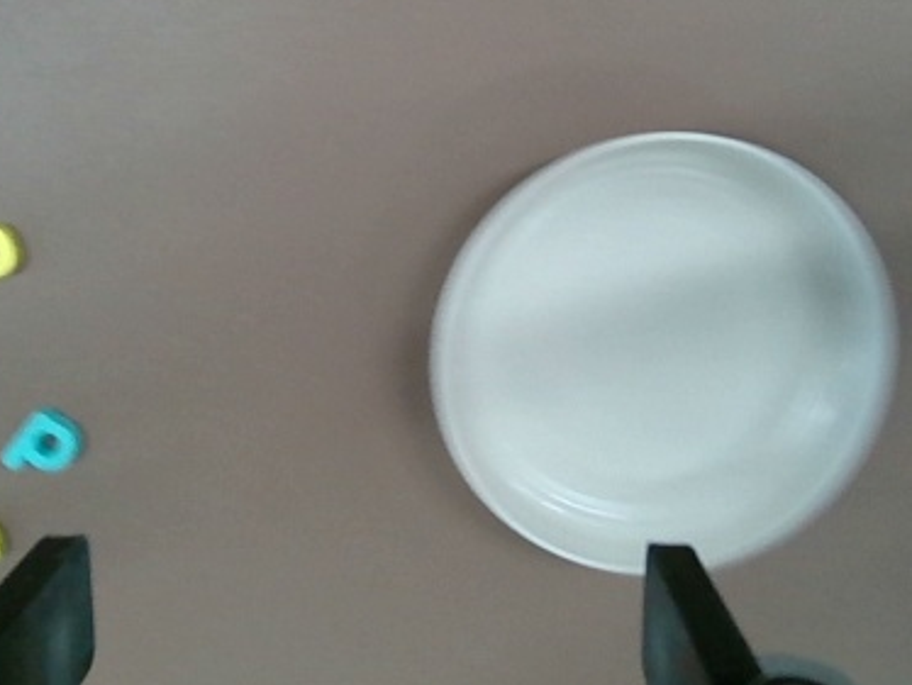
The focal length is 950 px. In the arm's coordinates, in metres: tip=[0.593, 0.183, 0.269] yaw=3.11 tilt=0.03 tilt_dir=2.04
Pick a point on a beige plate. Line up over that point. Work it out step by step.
Beige plate: pixel (666, 354)
Where the gripper would land: (398, 272)
Error right in the image ≈ 0.120 m
Error up in the image ≈ -0.039 m
Image right, in the arm's axes = (cos(yaw), sin(yaw)) = (cos(3.11), sin(3.11)) = (-1.000, 0.032)
Image up, in the arm's axes = (-sin(yaw), cos(yaw)) = (-0.032, -1.000)
Move = error right * image right + error up * image up = 0.120 * (-1.000, 0.032) + (-0.039) * (-0.032, -1.000) = (-0.119, 0.043) m
Target = tip + move = (0.593, 0.183) + (-0.119, 0.043) = (0.474, 0.226) m
Distance to move = sqrt((-0.119)^2 + 0.043^2) = 0.127 m
Already lined up (within 0.02 m)? 0.127 >= 0.02, so no
